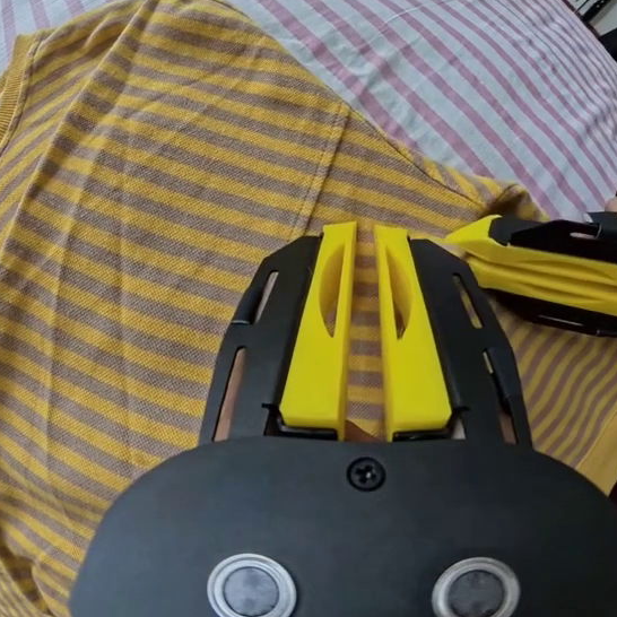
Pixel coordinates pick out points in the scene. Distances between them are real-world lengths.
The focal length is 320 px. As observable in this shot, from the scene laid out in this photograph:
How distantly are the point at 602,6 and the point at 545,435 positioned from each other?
1576 millimetres

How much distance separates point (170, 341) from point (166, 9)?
0.274 meters

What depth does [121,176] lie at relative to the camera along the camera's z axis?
0.193 metres

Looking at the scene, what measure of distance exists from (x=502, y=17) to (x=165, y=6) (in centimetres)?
45.1

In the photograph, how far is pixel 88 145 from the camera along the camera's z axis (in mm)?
187

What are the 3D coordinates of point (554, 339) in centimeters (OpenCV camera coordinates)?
(20.7, 3.9, 22.5)

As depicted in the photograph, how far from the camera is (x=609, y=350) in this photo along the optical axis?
0.768ft

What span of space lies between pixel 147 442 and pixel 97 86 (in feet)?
0.862

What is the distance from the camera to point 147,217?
7.77 inches

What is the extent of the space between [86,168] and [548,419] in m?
0.431

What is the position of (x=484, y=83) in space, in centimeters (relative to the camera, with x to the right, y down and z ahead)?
(19.3, -24.3, 25.4)

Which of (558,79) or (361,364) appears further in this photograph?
(558,79)

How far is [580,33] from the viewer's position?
296 millimetres

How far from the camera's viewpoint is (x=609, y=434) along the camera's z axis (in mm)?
235

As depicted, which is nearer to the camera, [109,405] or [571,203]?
[109,405]

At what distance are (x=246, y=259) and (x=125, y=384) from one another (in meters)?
0.116

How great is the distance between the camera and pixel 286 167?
0.694 feet

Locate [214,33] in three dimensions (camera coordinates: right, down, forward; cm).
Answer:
(-8.9, -21.8, 19.3)

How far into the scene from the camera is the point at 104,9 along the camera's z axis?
0.184 m

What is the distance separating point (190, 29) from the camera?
0.620 ft

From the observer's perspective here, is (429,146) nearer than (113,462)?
No
